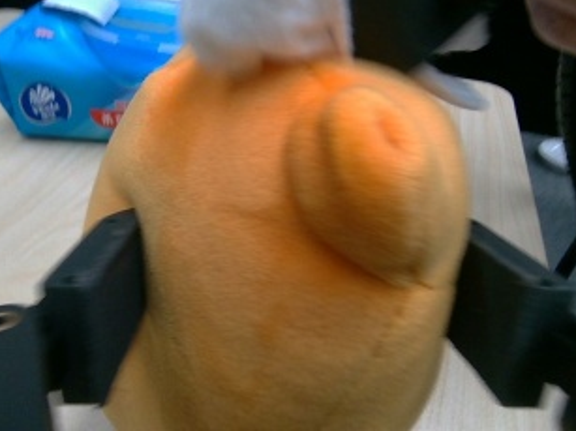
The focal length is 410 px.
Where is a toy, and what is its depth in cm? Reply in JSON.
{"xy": [291, 263], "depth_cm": 6.8}
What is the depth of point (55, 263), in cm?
20.9
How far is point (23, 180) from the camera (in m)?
0.259
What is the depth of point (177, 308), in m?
0.077
